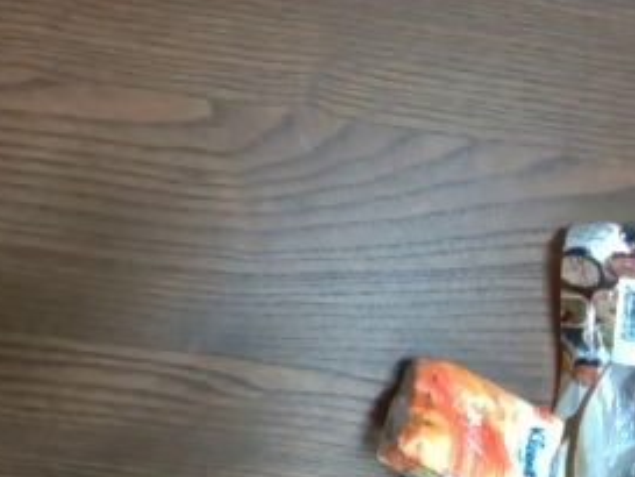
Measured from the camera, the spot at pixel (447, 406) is 336mm away.
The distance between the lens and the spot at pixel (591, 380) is 357mm.
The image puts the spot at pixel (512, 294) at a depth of 377mm.
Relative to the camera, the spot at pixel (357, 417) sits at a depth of 360mm.
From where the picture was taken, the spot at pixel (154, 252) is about 356mm away.
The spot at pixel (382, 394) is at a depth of 363mm.
